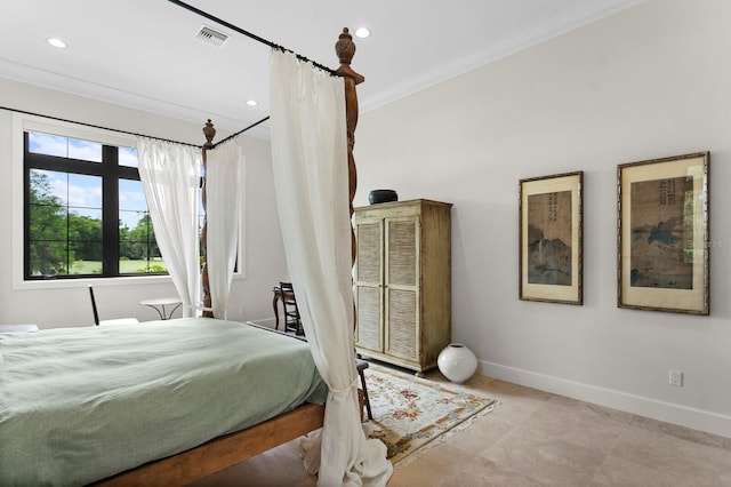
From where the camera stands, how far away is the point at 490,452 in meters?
2.32

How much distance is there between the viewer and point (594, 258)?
3.06m

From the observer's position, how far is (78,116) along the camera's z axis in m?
4.16

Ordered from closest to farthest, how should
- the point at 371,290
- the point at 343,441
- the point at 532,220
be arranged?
the point at 343,441 → the point at 532,220 → the point at 371,290

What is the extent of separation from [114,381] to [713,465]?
321cm

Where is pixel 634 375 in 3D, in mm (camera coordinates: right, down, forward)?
(2045, 1003, 2848)

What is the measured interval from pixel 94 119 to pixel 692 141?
18.6 feet

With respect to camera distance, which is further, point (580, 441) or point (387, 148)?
point (387, 148)

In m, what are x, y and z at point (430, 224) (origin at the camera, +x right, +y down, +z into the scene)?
(0.65, -0.19, 3.76)

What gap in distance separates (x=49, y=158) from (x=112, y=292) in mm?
1602

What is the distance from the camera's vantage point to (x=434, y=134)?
4.16 m

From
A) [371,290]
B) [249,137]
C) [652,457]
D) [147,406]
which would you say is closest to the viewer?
[147,406]

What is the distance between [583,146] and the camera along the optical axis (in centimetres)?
313

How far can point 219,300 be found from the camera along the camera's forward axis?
10.3 feet

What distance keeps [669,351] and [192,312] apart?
3.91 metres

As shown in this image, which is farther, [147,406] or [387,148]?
[387,148]

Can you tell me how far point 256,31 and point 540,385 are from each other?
13.2ft

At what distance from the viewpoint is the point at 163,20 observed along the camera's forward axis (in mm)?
3098

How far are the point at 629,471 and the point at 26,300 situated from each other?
5.29m

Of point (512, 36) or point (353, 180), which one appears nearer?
point (353, 180)

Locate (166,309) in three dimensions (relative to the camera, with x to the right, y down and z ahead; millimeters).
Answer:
(-2538, 836, 4770)

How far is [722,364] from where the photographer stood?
252 cm

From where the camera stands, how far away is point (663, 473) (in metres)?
2.08
